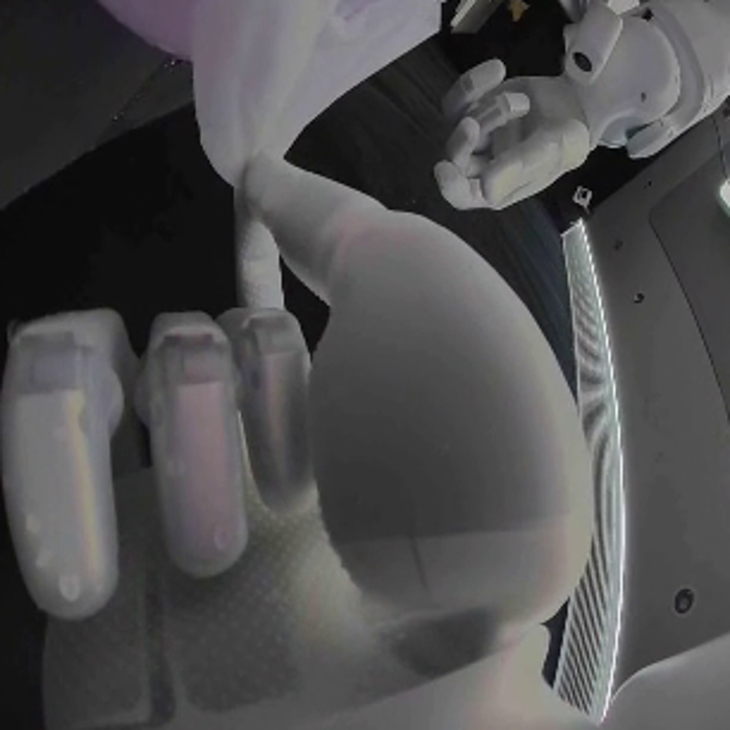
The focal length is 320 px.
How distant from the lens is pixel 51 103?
0.099 m

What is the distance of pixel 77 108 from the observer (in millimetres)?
118

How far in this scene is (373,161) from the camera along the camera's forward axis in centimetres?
92.4

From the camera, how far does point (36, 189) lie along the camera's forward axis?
5.37 inches

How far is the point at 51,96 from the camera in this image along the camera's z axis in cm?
9.5

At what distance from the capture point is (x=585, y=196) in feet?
6.979

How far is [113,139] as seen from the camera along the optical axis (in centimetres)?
16.6

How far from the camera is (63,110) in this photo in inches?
4.32
